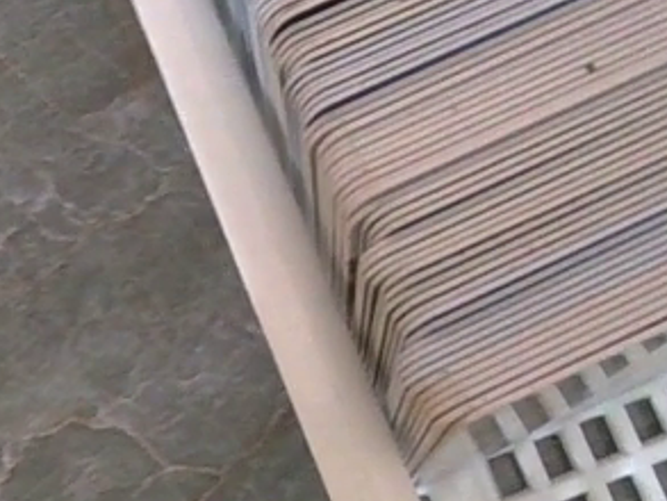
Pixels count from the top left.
Please report the distance between the lens and point column 272, row 308.

Roughly 0.097 m

Is the camera closer to point column 69, row 442 than to point column 508, row 119? (Y/N)

N

What depth would a depth sensor at the camera report for point column 435, row 454?

Roughly 0.086 m

